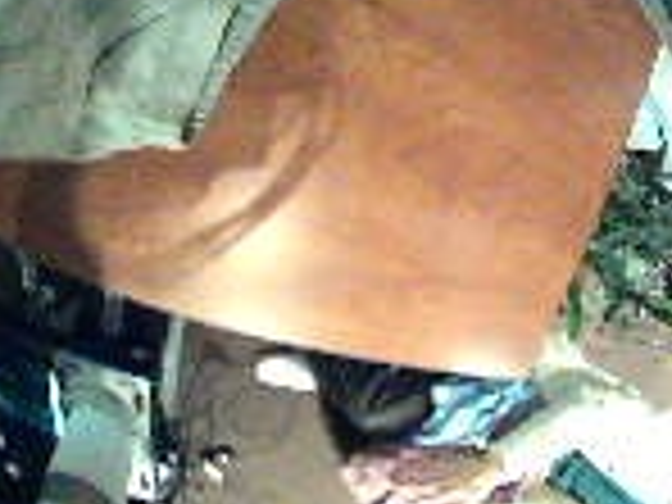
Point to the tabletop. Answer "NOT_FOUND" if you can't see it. (420, 147)
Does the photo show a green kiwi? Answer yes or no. no
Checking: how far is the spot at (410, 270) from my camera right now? 13.7 in
